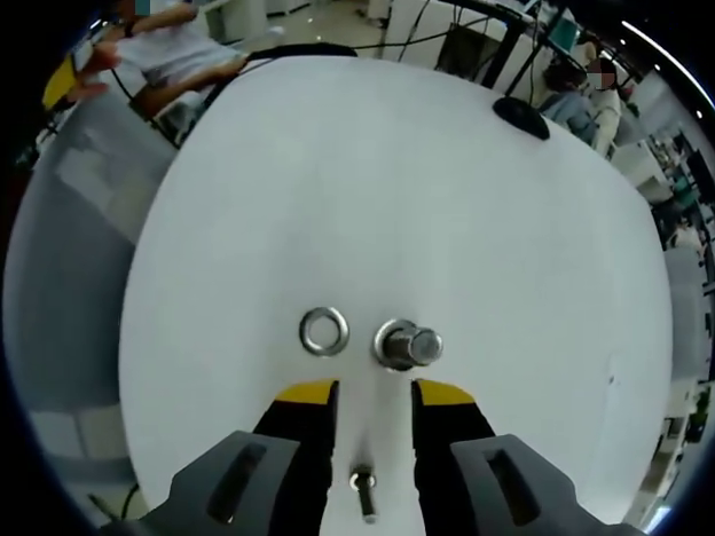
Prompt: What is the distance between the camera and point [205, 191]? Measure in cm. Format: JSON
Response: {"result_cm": 19.5}

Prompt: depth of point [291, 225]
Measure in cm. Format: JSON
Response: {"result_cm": 18.9}

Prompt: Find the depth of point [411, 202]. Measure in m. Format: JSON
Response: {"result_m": 0.203}

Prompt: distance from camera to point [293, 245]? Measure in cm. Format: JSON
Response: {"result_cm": 18.4}

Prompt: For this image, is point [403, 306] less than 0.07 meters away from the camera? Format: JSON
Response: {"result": false}

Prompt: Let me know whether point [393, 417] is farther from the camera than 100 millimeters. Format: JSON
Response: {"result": true}

